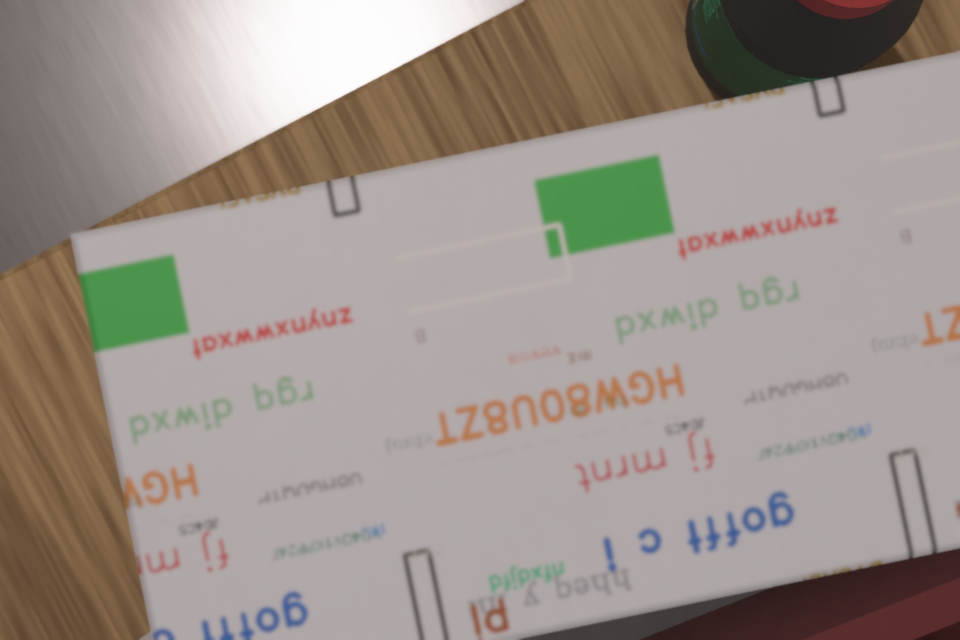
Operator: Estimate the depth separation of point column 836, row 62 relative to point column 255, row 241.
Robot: approximately 195 millimeters
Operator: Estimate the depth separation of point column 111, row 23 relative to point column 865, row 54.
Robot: approximately 829 millimeters
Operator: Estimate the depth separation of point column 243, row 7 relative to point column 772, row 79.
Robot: approximately 801 millimeters
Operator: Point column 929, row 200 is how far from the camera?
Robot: approximately 219 millimeters
